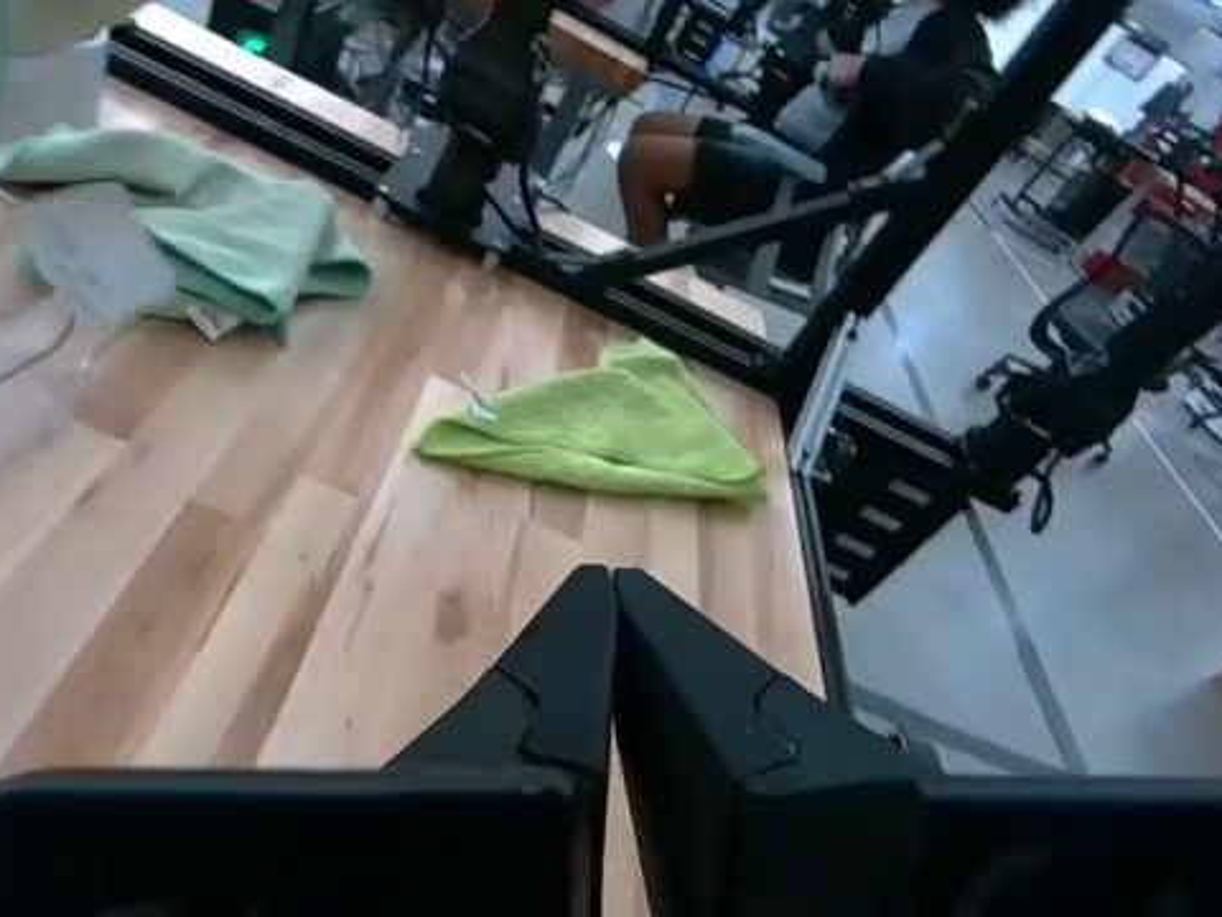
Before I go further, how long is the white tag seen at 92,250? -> My estimate is 88 mm.
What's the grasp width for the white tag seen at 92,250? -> Around 62 mm across.
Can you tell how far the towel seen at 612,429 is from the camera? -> Close to 613 mm.
